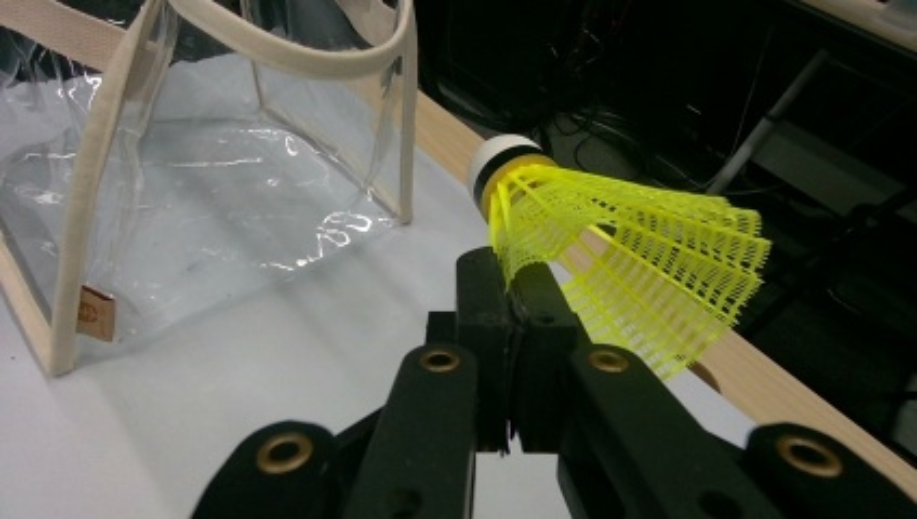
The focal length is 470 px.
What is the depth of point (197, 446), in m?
0.247
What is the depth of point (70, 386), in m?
0.255
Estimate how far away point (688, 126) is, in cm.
167.2
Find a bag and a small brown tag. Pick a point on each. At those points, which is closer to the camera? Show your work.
Bag: pixel (208, 124), depth: about 41.7 cm
Small brown tag: pixel (96, 303), depth: about 24.1 cm
Depths: 24.1 < 41.7
Closer to the camera: small brown tag
